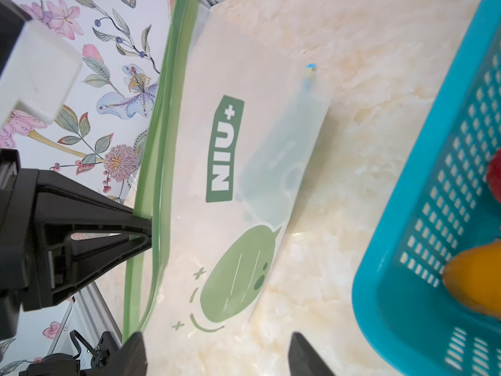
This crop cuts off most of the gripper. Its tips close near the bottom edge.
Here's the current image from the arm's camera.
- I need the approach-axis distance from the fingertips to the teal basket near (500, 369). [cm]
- 2cm
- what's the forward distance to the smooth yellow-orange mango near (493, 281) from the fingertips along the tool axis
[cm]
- 5cm
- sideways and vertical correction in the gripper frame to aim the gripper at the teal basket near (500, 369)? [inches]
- 6in right, 2in down
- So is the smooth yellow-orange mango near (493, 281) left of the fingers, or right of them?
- Right
